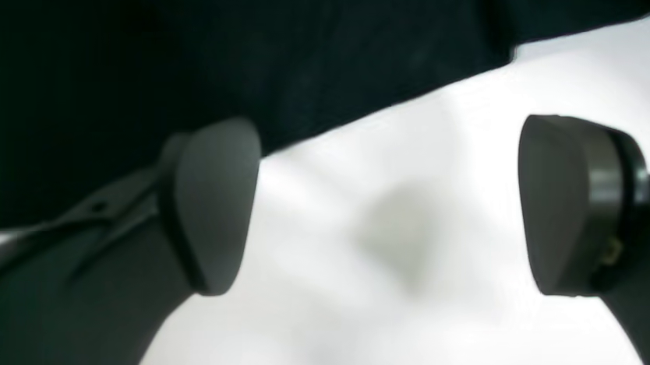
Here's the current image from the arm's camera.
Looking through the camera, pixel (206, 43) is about 7.2 in away.
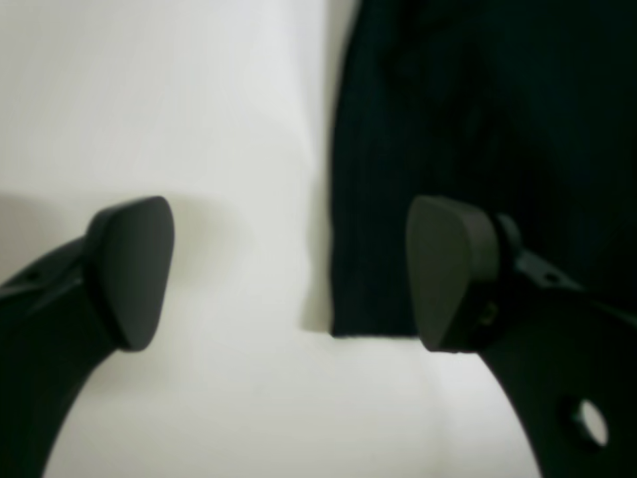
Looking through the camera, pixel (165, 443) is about 6.6 in away.
